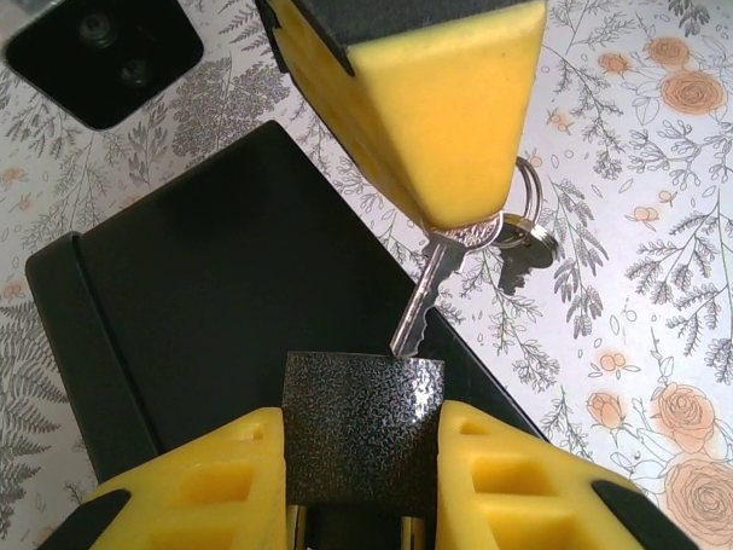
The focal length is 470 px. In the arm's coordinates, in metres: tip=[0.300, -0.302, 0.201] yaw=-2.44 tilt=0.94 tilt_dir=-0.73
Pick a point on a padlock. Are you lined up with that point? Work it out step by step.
Padlock: at (365, 435)
Spot straight below the gripper: (359, 432)
Error right in the image ≈ 0.002 m
Error up in the image ≈ -0.001 m
Image right, in the arm's axes = (cos(yaw), sin(yaw)) = (cos(-2.44), sin(-2.44)) = (-0.764, -0.645)
Image up, in the arm's axes = (-sin(yaw), cos(yaw)) = (0.645, -0.764)
Move = error right · image right + error up · image up = 0.002 · (-0.764, -0.645) + (-0.001) · (0.645, -0.764) = (-0.002, -0.001) m
New position = tip + move = (0.300, -0.302) + (-0.002, -0.001) = (0.298, -0.303) m
Length of the move = √((-0.002)² + (-0.001)²) = 0.002 m
Lined up (within 0.02 m)? 0.002 < 0.02, so yes
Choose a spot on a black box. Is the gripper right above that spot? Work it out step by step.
Black box: at (202, 297)
Spot straight below the gripper: (359, 432)
Error right in the image ≈ -0.042 m
Error up in the image ≈ 0.035 m
Image right, in the arm's axes = (cos(yaw), sin(yaw)) = (cos(-2.44), sin(-2.44)) = (-0.764, -0.645)
Image up, in the arm's axes = (-sin(yaw), cos(yaw)) = (0.645, -0.764)
Move = error right · image right + error up · image up = -0.042 · (-0.764, -0.645) + 0.035 · (0.645, -0.764) = (0.055, 0.000) m
New position = tip + move = (0.300, -0.302) + (0.055, 0.000) = (0.355, -0.302) m
Length of the move = √(0.055² + 0.000²) = 0.055 m
Lined up (within 0.02 m)? 0.055 ≥ 0.02, so no
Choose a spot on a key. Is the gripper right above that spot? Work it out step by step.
Key: at (425, 299)
Spot straight below the gripper: (359, 432)
Error right in the image ≈ 0.015 m
Error up in the image ≈ 0.025 m
Image right, in the arm's axes = (cos(yaw), sin(yaw)) = (cos(-2.44), sin(-2.44)) = (-0.764, -0.645)
Image up, in the arm's axes = (-sin(yaw), cos(yaw)) = (0.645, -0.764)
Move = error right · image right + error up · image up = 0.015 · (-0.764, -0.645) + 0.025 · (0.645, -0.764) = (0.005, -0.029) m
New position = tip + move = (0.300, -0.302) + (0.005, -0.029) = (0.305, -0.331) m
Length of the move = √(0.005² + (-0.029)²) = 0.029 m
Lined up (within 0.02 m)? 0.029 ≥ 0.02, so no
